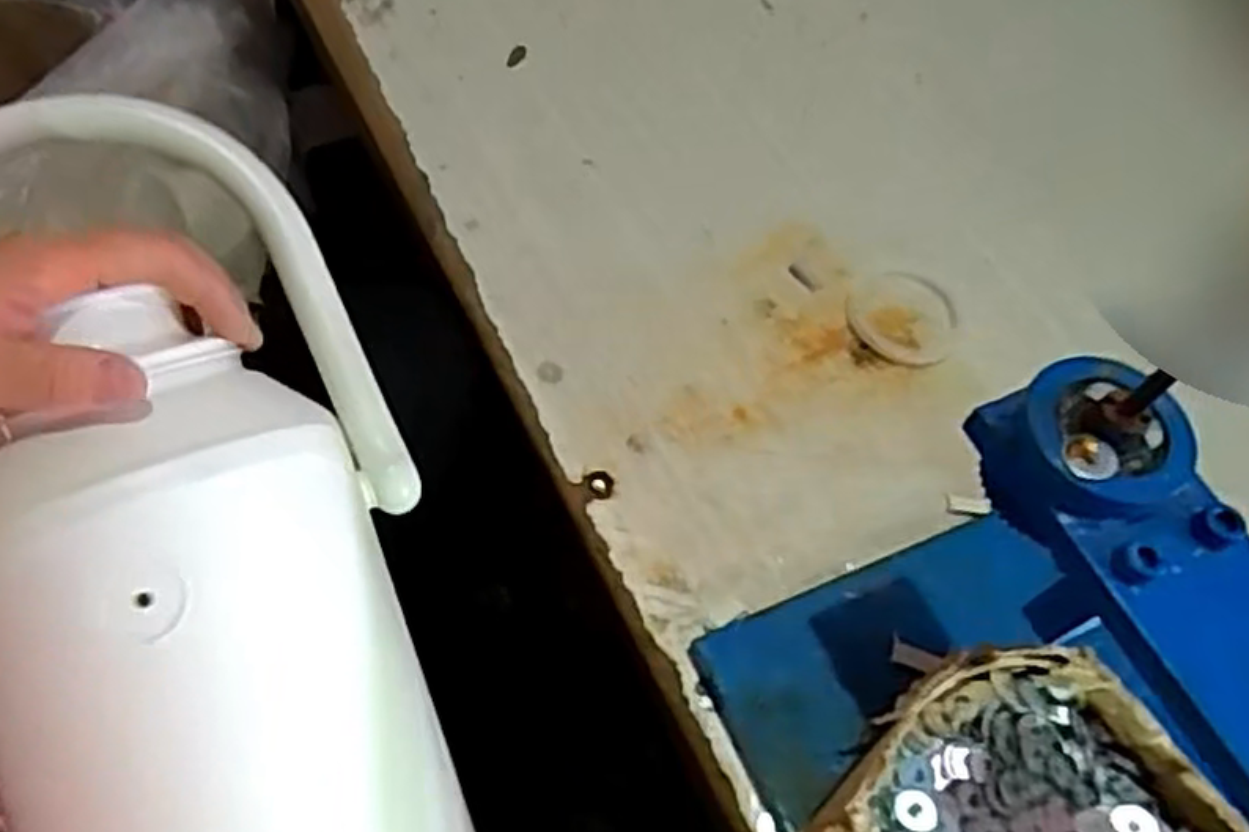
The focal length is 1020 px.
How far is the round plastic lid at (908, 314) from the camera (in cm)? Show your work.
Endpoints: (846, 320), (957, 320)
Actual span ≈ 5.9 cm
Span in the image = 957 - 846 = 111 px
Distance = focal length × actual span / span in the image = 1020 × 5.9 / 111 = 54.2 cm
